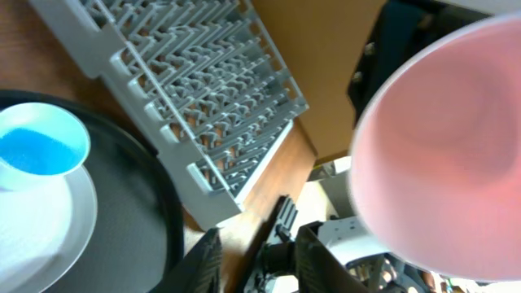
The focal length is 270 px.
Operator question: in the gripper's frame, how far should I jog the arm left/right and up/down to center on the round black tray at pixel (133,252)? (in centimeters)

left by 17.7, then down by 22.1

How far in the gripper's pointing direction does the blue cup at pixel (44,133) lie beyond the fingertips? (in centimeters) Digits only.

19.4

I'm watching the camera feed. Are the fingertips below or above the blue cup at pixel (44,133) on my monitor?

below

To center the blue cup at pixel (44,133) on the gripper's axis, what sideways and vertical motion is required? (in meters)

left by 0.238, then down by 0.042

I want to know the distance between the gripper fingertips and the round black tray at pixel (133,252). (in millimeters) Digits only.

342

